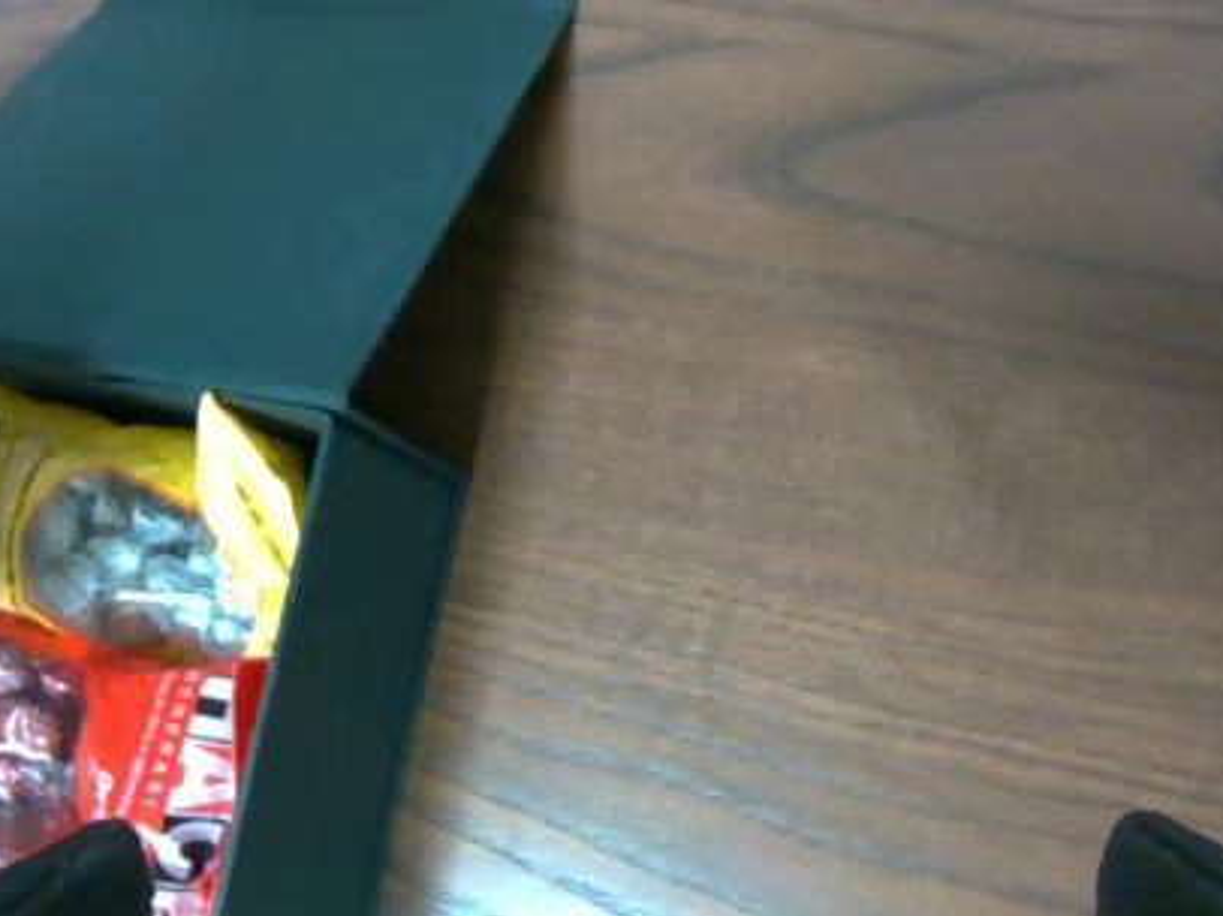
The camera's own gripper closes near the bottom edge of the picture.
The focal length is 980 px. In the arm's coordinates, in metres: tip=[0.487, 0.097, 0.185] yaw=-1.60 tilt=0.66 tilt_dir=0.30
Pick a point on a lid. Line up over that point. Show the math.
Lid: pixel (173, 224)
Where the gripper would land: (777, 787)
Gap right in the image: about -0.174 m
Gap up in the image: about 0.166 m
Image right, in the arm's axes = (cos(yaw), sin(yaw)) = (cos(-1.60), sin(-1.60)) = (-0.029, -1.000)
Image up, in the arm's axes = (-sin(yaw), cos(yaw)) = (1.000, -0.029)
Move = gap right * image right + gap up * image up = -0.174 * (-0.029, -1.000) + 0.166 * (1.000, -0.029) = (0.171, 0.169) m
New position = tip + move = (0.487, 0.097) + (0.171, 0.169) = (0.658, 0.266) m
Distance to move = sqrt(0.171^2 + 0.169^2) = 0.240 m
Already lined up (within 0.02 m)? 0.240 >= 0.02, so no
